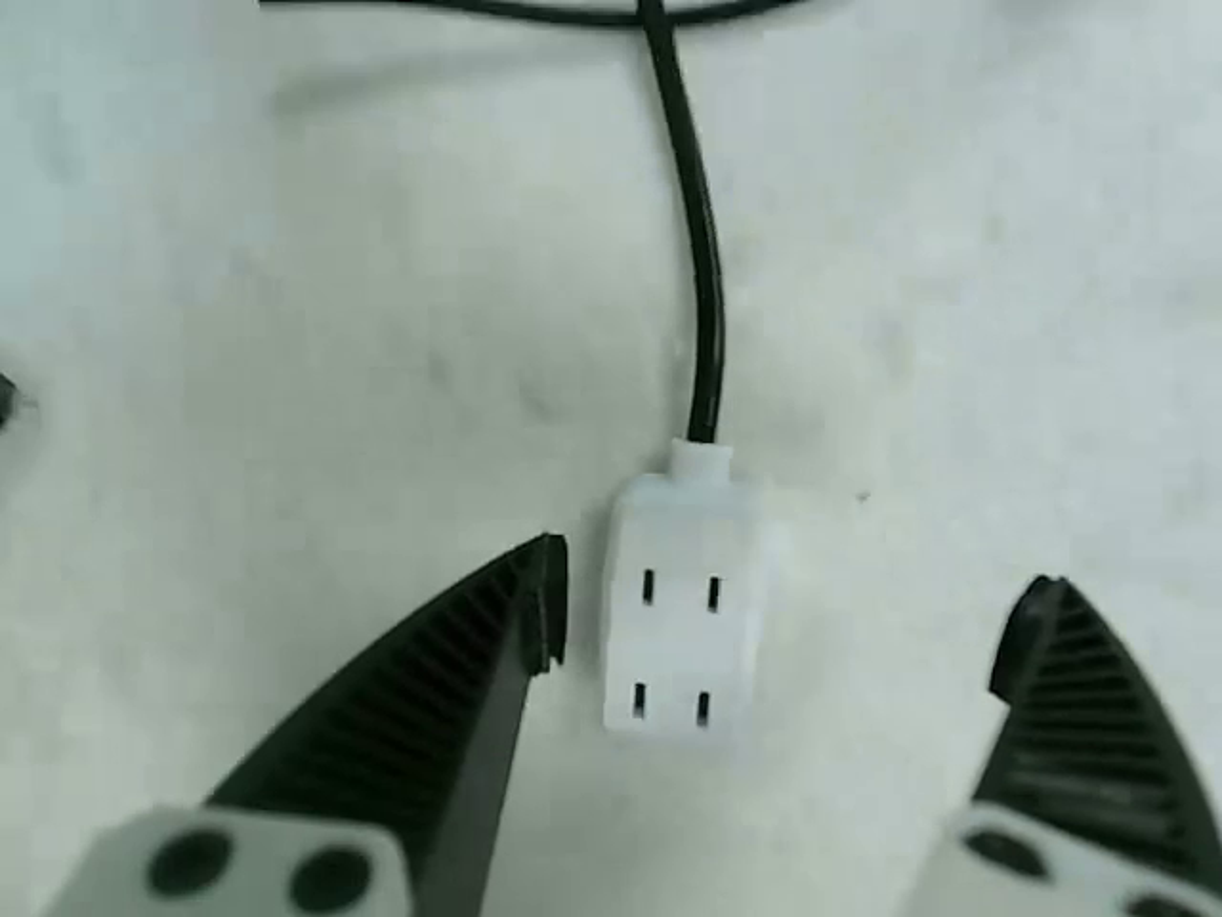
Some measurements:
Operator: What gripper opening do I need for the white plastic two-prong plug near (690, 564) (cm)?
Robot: 3.3
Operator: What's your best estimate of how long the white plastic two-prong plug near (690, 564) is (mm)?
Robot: 63
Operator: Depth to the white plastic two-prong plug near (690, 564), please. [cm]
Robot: 18.0
